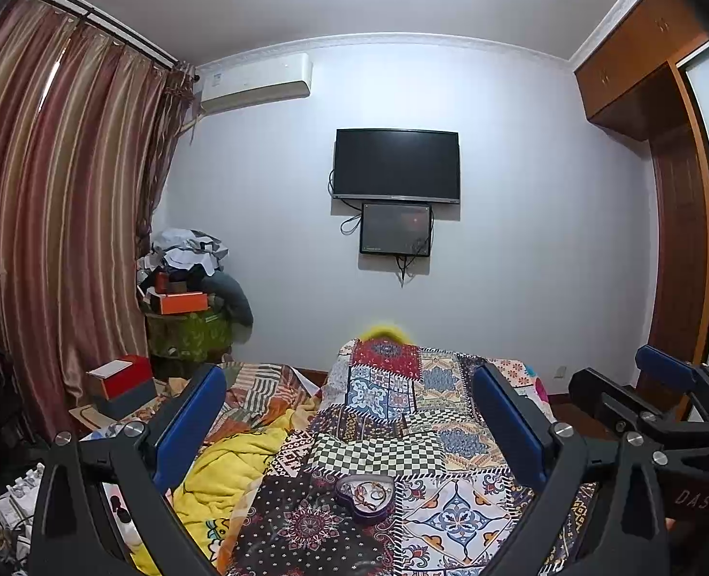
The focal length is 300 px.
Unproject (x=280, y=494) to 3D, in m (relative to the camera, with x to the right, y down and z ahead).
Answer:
(-0.124, 0.353, 0.404)

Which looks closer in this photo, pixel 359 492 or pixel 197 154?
pixel 359 492

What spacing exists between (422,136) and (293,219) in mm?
932

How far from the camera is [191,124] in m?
1.79

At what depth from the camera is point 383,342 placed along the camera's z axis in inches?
43.07

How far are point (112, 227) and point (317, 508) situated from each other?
1.81 m

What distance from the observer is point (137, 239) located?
5.394 feet

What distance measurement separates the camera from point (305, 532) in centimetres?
33.1

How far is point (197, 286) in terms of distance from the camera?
151.2 centimetres

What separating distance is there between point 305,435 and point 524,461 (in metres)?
0.60

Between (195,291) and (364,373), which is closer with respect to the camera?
(364,373)

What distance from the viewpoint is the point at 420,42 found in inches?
58.82

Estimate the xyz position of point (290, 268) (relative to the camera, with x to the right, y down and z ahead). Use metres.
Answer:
(-0.393, -0.120, 1.796)

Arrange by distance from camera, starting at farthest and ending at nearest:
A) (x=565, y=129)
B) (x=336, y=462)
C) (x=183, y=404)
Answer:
(x=565, y=129)
(x=336, y=462)
(x=183, y=404)

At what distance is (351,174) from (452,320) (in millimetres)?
1041

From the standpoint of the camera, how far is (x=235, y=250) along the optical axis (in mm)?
1835

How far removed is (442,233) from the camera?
5.378 feet

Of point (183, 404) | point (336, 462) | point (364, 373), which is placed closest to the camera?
point (183, 404)

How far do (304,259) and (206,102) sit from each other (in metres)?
1.42

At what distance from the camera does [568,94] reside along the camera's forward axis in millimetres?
1369

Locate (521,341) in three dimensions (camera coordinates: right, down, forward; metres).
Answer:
(1.058, 0.343, 1.639)

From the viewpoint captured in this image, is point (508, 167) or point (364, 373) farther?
point (508, 167)

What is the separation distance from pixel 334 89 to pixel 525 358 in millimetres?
2148
